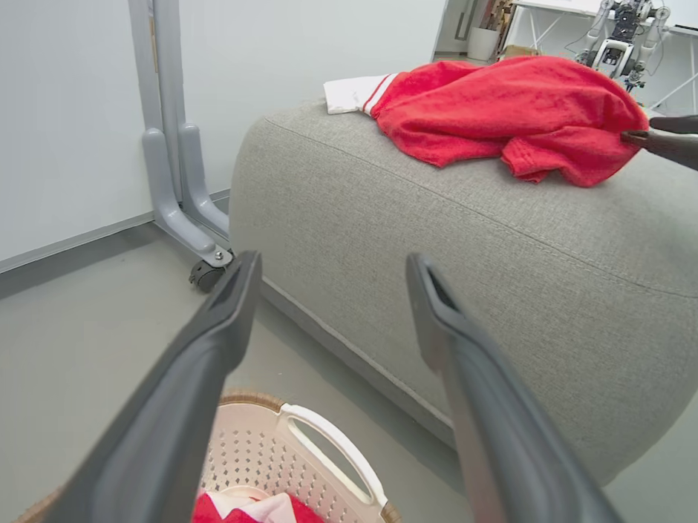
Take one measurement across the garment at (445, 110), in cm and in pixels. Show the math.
Actual size ≈ 32.2 cm
Endpoints: (326, 99), (646, 129)
Size in the image = √((646 - 326)² + (129 - 99)²) = 321 px
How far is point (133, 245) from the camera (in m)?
0.723
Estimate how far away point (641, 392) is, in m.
0.266
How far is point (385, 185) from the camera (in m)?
0.364
